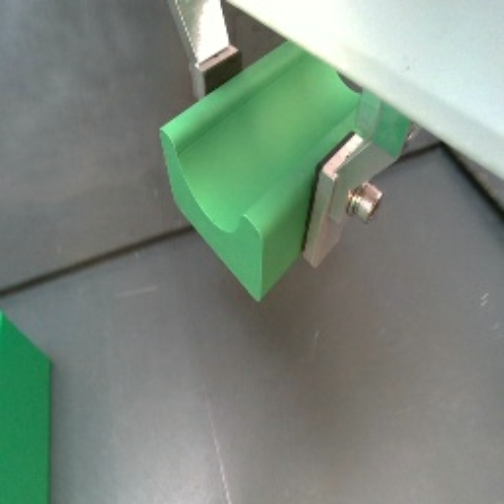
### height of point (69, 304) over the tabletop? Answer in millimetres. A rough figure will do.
0

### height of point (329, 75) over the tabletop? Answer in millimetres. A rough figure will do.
91

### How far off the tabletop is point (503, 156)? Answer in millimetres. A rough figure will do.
147

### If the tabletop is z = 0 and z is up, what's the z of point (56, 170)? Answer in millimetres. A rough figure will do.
45

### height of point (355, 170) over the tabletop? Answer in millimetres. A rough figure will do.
112

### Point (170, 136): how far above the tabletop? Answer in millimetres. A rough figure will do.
102

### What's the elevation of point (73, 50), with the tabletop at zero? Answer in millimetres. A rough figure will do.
85

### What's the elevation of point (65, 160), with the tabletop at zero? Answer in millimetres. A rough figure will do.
48

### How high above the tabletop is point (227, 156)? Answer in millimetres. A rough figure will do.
91

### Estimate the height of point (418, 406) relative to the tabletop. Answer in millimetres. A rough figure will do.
0

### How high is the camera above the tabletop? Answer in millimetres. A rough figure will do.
186

